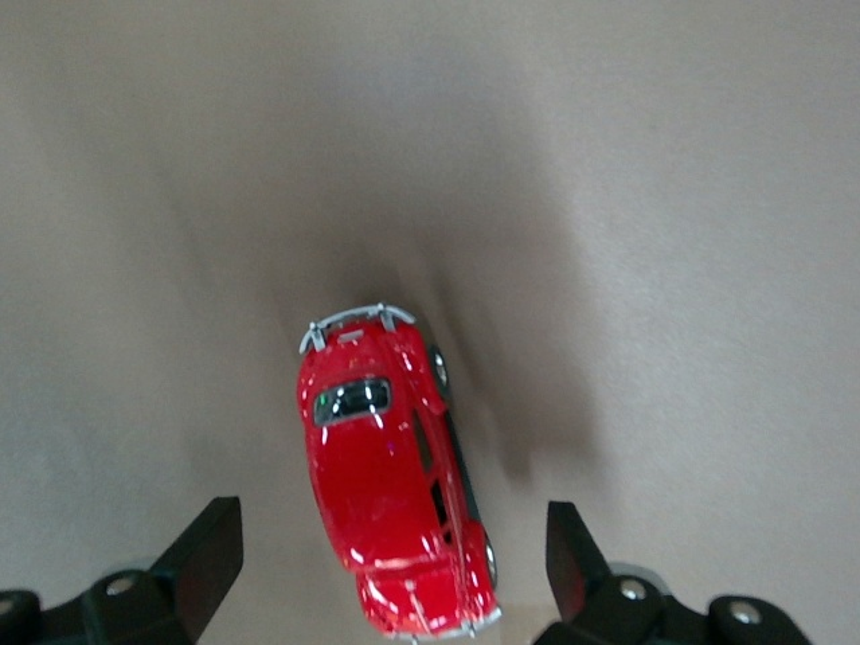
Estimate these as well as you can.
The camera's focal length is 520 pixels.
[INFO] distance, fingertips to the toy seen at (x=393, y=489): 0.022 metres
